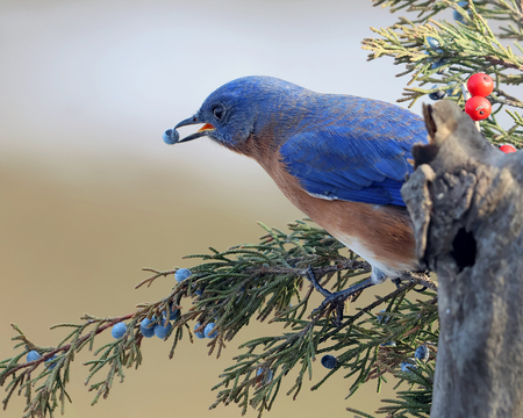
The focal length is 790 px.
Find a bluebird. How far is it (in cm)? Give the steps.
Pixel: (324, 163)
Endpoints: (227, 84), (413, 235)
Apparent span = √((413 − 227)² + (235 − 84)²) = 240 px
Real span ≈ 9.8 cm
Distance from the camera = focal length × real span ÷ apparent span = 790 × 9.8 ÷ 240 = 32.3 cm
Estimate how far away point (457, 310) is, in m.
0.214
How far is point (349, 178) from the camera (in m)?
0.318
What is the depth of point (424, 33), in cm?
31.6
